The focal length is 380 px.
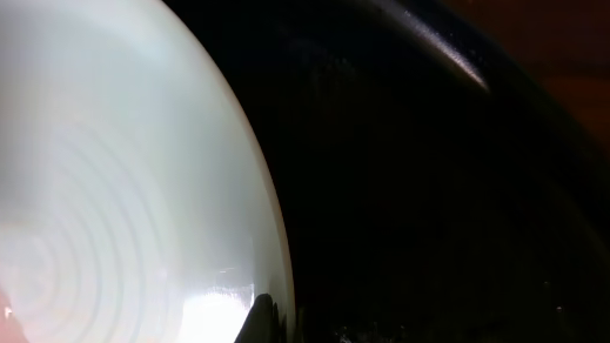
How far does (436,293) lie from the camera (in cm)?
9.9

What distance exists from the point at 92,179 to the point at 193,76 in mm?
42

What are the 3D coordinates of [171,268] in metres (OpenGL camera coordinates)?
(-0.039, -0.028, -0.106)

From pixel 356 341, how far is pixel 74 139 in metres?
0.098

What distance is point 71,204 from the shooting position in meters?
0.108

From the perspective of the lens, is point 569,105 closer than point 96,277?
Yes

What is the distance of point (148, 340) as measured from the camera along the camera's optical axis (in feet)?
0.364

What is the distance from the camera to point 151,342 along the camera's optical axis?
0.111 meters

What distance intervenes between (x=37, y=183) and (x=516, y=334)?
0.139 meters

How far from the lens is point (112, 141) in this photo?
0.103 metres

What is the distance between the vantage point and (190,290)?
105 millimetres

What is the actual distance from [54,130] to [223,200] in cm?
5.5

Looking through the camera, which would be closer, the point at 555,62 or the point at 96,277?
the point at 555,62

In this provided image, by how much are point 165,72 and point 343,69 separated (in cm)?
4.8

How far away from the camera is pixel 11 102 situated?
0.111 meters

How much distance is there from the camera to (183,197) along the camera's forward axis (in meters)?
0.101

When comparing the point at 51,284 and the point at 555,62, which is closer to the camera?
the point at 555,62

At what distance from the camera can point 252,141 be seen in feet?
0.324

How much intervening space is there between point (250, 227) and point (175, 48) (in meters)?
0.051

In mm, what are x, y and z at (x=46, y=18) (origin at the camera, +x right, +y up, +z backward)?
(-72, 43, -101)

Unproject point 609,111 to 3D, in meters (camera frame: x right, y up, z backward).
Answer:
(0.067, 0.013, -0.089)
